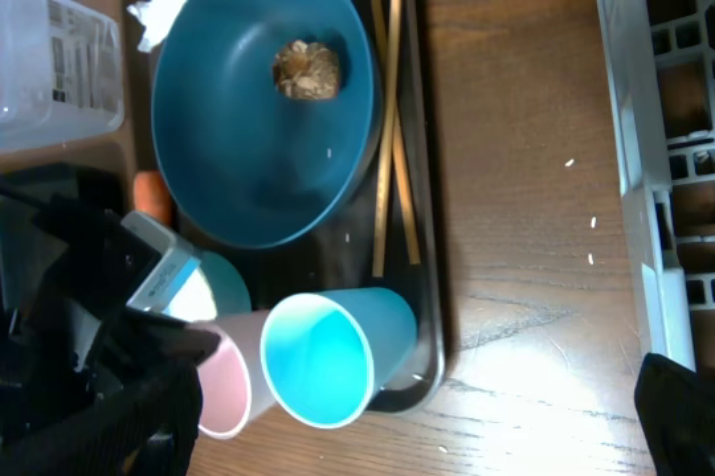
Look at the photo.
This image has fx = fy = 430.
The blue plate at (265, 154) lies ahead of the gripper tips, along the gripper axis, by 274 mm.
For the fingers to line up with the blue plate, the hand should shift 127 mm to the left.
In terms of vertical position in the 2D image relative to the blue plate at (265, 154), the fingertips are further down.
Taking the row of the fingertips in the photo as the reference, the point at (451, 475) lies below it.
